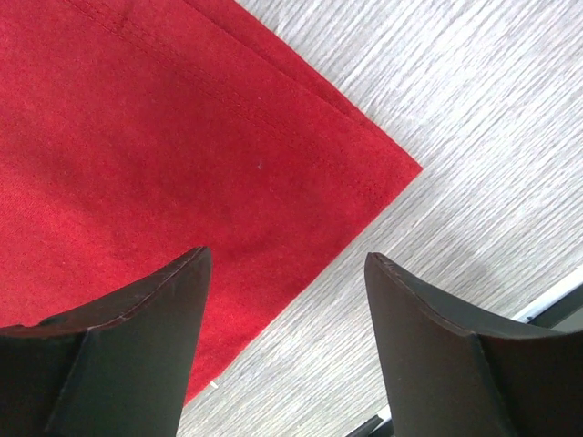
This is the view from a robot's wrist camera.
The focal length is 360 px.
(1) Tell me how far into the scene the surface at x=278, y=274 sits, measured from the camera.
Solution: ~7.0 inches.
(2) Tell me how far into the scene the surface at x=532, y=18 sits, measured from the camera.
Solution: ~5.3 inches.
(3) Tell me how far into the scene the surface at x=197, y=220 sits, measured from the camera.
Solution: ~6.5 inches.
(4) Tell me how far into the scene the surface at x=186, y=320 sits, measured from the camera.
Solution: ~4.5 inches.
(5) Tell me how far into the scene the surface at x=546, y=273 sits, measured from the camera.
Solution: ~7.1 inches.
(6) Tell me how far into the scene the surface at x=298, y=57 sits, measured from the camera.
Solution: ~5.5 inches.
